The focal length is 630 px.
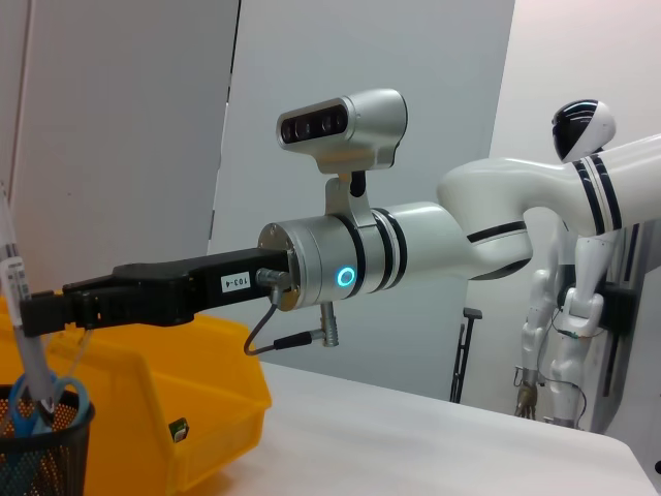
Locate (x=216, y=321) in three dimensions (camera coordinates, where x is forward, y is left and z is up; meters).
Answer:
(0.553, 0.094, -0.063)

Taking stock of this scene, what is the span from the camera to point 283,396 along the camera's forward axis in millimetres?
756

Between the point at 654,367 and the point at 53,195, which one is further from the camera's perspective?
the point at 654,367

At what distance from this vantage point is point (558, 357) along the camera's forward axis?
1.808 meters

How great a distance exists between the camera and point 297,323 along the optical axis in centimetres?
95.1

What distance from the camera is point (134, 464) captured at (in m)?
0.433

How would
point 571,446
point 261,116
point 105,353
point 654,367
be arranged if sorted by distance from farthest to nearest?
point 654,367 → point 261,116 → point 571,446 → point 105,353

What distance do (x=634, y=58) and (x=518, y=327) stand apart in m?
1.107

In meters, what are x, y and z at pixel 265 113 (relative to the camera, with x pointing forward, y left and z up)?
(0.918, 0.084, 0.200)

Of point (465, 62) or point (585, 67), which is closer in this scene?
point (465, 62)

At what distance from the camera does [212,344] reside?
0.551 m

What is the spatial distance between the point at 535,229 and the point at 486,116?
64.40 inches

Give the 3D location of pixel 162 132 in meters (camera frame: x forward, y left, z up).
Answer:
(0.763, 0.195, 0.142)

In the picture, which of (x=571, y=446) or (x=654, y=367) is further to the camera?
(x=654, y=367)

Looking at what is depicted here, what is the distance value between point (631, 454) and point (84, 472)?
0.617m

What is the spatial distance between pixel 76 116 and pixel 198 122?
0.250 metres

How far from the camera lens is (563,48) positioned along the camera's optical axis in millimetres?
2417

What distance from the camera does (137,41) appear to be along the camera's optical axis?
0.688 meters

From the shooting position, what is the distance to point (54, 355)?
17.94 inches

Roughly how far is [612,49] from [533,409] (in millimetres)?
1384

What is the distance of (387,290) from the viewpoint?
94.6 cm

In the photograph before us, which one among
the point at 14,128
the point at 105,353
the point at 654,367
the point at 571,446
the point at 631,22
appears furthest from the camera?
the point at 631,22

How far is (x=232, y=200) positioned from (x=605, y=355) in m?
1.462
